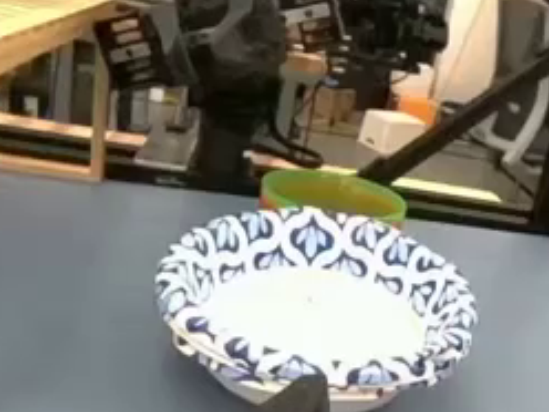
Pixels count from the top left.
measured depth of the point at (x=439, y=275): 47 cm
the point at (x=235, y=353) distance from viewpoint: 37 cm
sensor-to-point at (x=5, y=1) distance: 52 cm
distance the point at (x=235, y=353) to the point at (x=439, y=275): 16 cm
